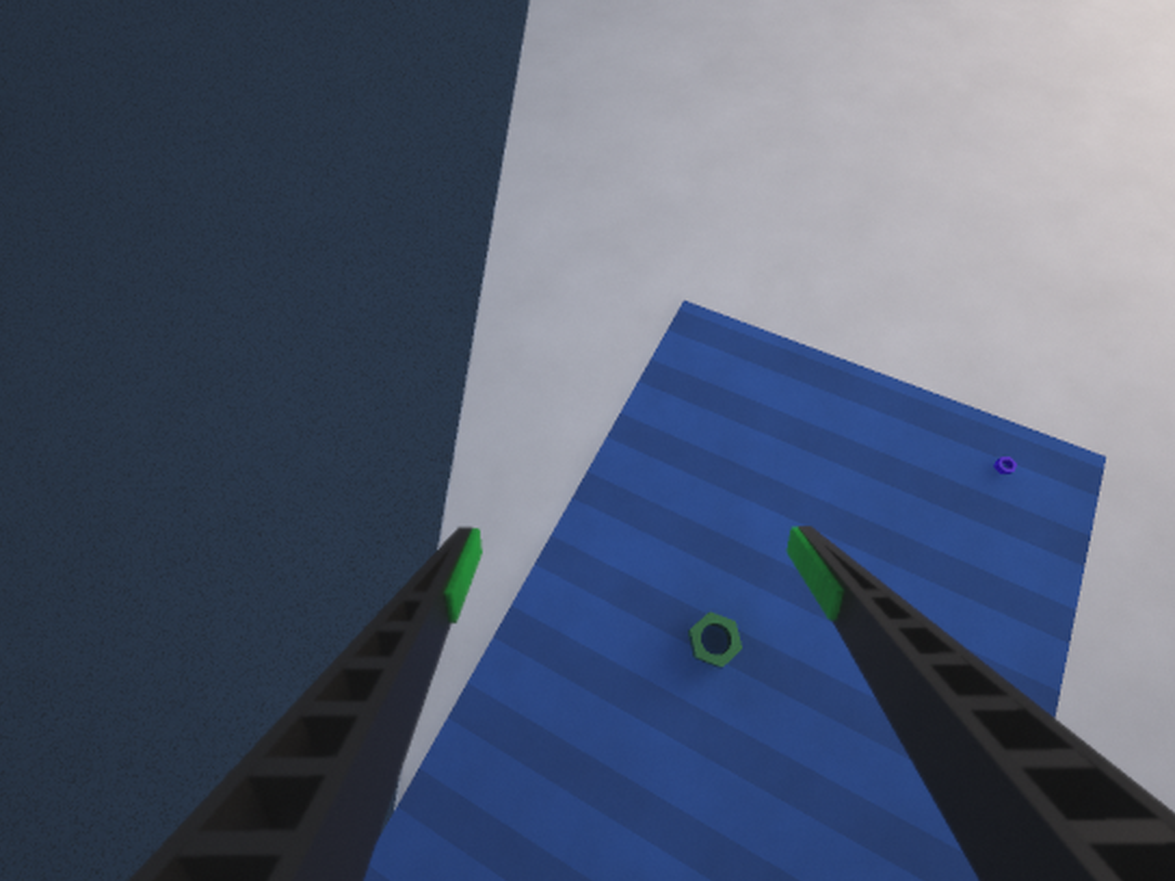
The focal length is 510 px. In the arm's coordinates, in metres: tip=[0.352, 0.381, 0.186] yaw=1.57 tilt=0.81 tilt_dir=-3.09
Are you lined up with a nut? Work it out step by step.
Nut: at (725, 628)
Where the gripper would land if lowered vertically: (631, 618)
Error right in the picture ≈ 0.052 m
Error up in the picture ≈ -0.007 m
Picture right, in the arm's axes = (cos(yaw), sin(yaw)) = (cos(1.57), sin(1.57)) = (0.001, 1.000)
Picture up, in the arm's axes = (-sin(yaw), cos(yaw)) = (-1.000, 0.001)
Move = error right * picture right + error up * picture up = 0.052 * (0.001, 1.000) + (-0.007) * (-1.000, 0.001) = (0.007, 0.052) m
Target = tip + move = (0.352, 0.381) + (0.007, 0.052) = (0.359, 0.433) m
Distance to move = sqrt(0.007^2 + 0.052^2) = 0.052 m
Lined up (within 0.02 m)? 0.052 >= 0.02, so no
